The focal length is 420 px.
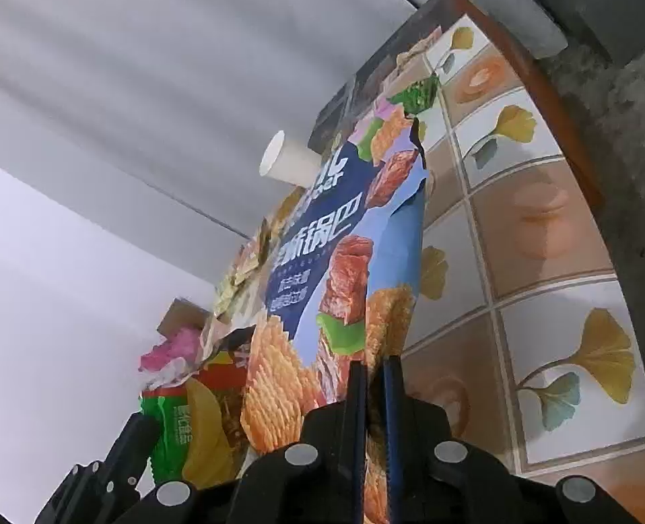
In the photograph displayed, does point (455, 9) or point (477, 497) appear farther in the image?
point (455, 9)

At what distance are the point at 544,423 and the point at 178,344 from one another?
60.25 inches

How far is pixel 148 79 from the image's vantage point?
1.144 meters

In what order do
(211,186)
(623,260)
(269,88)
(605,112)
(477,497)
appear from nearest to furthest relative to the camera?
(477,497)
(623,260)
(605,112)
(269,88)
(211,186)

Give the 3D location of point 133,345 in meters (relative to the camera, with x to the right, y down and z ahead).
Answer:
(-0.855, 0.362, 1.706)

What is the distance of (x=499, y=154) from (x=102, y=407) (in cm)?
176.2

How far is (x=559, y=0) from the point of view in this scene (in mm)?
709

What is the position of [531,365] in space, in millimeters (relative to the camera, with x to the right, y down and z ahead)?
(102, 51, 182)

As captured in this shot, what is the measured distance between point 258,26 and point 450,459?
119.4cm

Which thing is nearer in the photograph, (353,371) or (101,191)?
(353,371)

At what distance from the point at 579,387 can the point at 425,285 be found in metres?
0.135

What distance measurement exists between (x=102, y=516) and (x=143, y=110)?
1.349 meters

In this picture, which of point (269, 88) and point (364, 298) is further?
point (269, 88)

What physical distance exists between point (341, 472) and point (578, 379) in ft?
0.473

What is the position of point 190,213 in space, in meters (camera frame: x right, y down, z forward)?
(-0.518, -0.190, 1.561)

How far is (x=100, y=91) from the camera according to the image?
3.852 ft

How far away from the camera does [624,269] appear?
575 millimetres

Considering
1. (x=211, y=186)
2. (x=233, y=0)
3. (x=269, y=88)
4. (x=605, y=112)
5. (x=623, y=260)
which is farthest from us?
(x=211, y=186)

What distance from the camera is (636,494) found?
122mm

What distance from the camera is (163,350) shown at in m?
1.527

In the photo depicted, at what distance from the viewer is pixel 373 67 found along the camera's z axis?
907 mm

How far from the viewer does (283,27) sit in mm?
1020

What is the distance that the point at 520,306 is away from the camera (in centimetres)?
20.3
